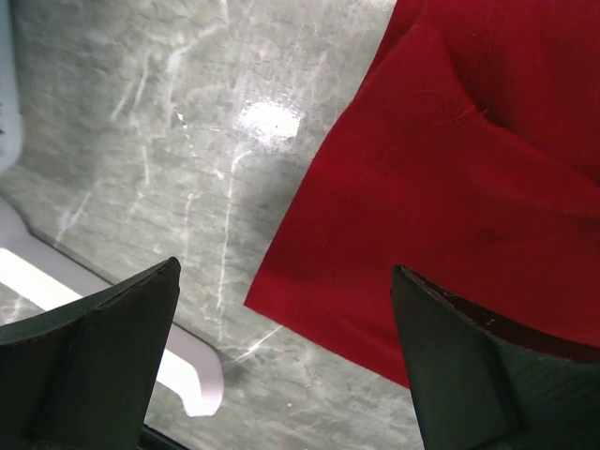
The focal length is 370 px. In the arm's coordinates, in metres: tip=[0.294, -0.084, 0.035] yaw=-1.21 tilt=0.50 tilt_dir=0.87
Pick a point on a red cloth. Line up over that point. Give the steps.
Red cloth: at (457, 171)
Where the gripper would land: (299, 245)
Offset right in the picture ≈ 0.060 m
Offset up in the picture ≈ 0.041 m
Picture right, in the arm's axes = (cos(yaw), sin(yaw)) = (cos(-1.21), sin(-1.21)) = (0.353, -0.936)
Picture up, in the arm's axes = (-sin(yaw), cos(yaw)) = (0.936, 0.353)
Move = offset right · picture right + offset up · picture up = 0.060 · (0.353, -0.936) + 0.041 · (0.936, 0.353) = (0.060, -0.042) m
Target = tip + move = (0.294, -0.084) + (0.060, -0.042) = (0.354, -0.126) m
Length of the move = √(0.060² + (-0.042)²) = 0.073 m
Already lined up (within 0.02 m)? 0.073 ≥ 0.02, so no
